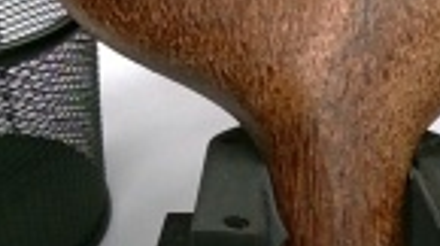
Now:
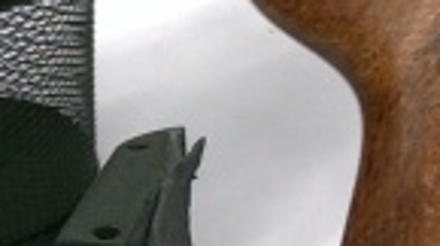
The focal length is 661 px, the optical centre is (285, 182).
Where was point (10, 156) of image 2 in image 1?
[25, 194]
